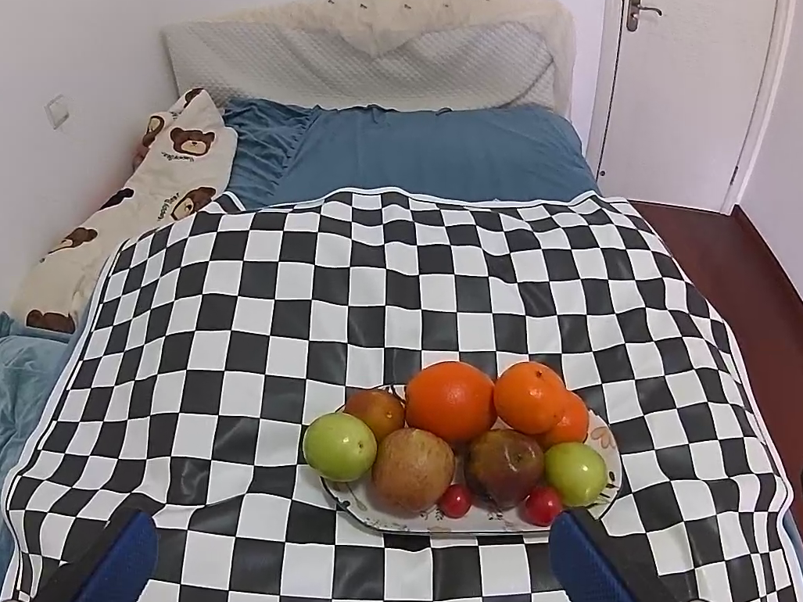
Where along the depth axis is the green apple at (340, 446), counting from the camera? No need to be exact. Use a full sentence.
=> The depth of the green apple at (340, 446) is 35 centimetres.
The green apple at (340, 446) width? No need to be exact. Use a full sentence.
=> The width of the green apple at (340, 446) is 6 centimetres.
